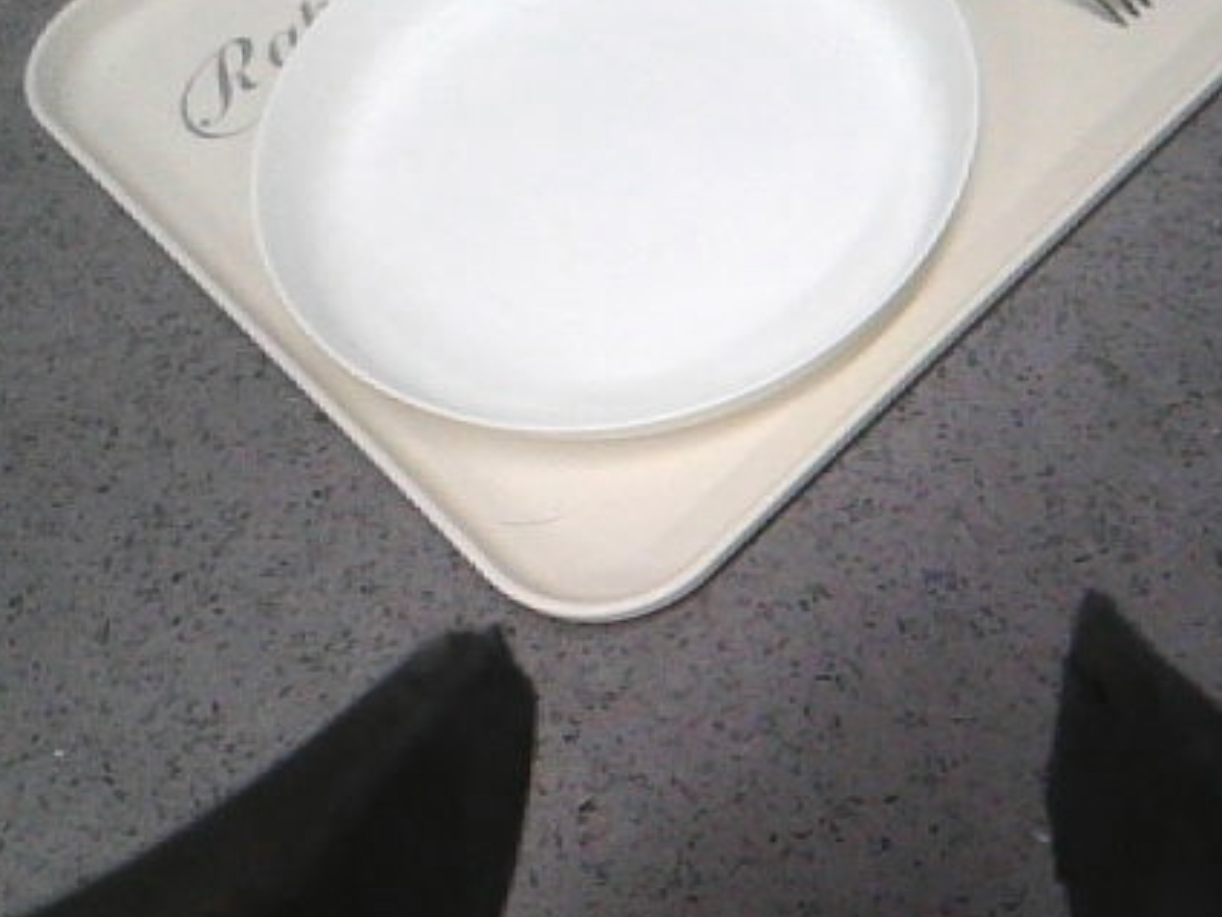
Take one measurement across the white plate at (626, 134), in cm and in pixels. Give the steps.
True size ≈ 18.2 cm
Edges: (257, 147), (972, 147)
Size in the image = 972 − 257 = 715 px
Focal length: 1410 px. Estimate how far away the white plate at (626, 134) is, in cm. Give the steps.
Distance = focal length × true size / size in the image = 1410 × 18.2 / 715 = 35.9 cm
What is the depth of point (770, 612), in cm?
30.7
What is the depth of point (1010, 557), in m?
0.31
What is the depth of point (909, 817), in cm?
28.2
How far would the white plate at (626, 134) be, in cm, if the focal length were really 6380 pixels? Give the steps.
Distance = focal length × true size / size in the image = 6380 × 18.2 / 715 = 162.4 cm
